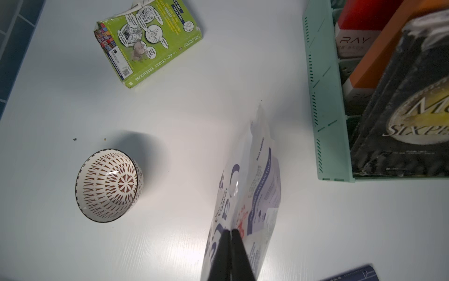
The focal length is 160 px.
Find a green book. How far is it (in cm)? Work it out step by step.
Position in the image: (148, 34)
Opposite edges: (108, 58), (188, 12)
Size in pixels = √((188 − 108)² + (58 − 12)²) = 92 px
Physical size ≈ 18.7 cm
Distance from the camera = focal length × physical size ÷ size in pixels = 160 × 18.7 ÷ 92 = 32.5 cm
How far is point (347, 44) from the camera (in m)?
0.251
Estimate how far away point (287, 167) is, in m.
0.299
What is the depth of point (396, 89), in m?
0.155
